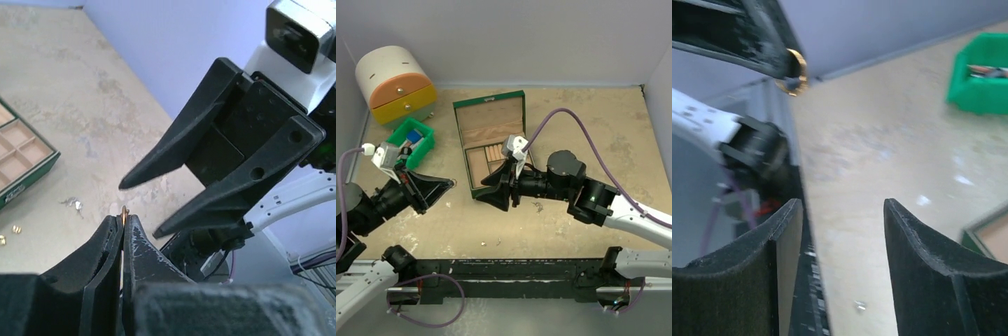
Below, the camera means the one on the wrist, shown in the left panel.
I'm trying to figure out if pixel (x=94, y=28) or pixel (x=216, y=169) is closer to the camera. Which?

The closer one is pixel (x=216, y=169).

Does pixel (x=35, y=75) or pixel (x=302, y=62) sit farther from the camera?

I think pixel (x=35, y=75).

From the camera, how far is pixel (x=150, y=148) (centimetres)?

Roughly 77 cm from the viewpoint.

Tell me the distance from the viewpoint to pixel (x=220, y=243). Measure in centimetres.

The depth is 60 cm.

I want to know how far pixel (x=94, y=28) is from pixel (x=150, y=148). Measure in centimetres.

46 cm or so.

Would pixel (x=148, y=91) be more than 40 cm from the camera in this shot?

Yes.

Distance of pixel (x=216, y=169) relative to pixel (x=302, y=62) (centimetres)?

It's about 10 cm.

